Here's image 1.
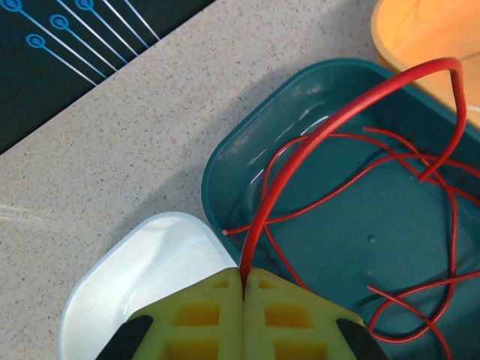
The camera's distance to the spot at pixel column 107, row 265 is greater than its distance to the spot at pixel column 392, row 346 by 3.9 cm.
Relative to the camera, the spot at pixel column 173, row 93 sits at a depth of 34.8 cm.
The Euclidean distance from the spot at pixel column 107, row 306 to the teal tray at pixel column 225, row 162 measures 17.5 cm.
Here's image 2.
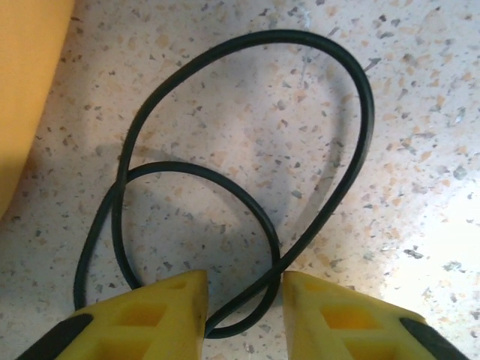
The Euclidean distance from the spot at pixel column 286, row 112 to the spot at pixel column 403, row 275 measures 5.9 cm.
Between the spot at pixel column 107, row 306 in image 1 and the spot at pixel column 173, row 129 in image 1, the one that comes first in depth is the spot at pixel column 107, row 306 in image 1.
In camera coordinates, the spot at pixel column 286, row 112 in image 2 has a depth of 8.6 cm.
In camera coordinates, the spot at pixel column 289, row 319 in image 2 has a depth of 8.0 cm.
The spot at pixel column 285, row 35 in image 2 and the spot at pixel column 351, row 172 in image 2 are 4.1 cm apart.
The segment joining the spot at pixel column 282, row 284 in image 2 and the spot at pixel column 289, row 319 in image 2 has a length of 1.3 cm.
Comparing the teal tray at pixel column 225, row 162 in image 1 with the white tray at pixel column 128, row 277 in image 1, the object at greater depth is the white tray.
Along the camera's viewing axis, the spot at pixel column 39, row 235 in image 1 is 36.5 cm out.
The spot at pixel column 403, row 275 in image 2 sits 8.5 cm from the camera.
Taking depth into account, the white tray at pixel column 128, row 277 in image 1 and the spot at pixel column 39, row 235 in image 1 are 17.7 cm apart.
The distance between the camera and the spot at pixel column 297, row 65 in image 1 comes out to 29.9 cm.
